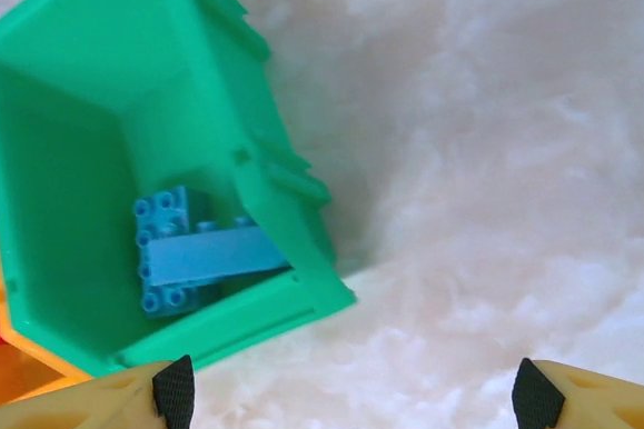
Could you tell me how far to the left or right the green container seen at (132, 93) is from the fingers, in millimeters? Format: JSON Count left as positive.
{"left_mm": 132}
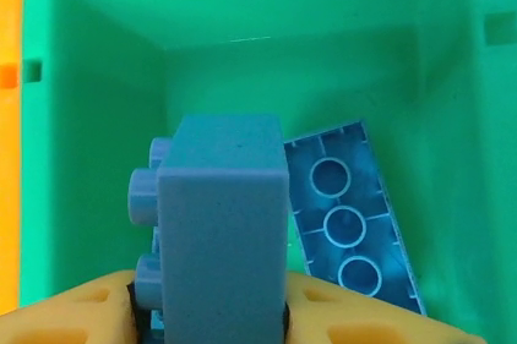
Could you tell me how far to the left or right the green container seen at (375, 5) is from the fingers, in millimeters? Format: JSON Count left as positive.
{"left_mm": -53}
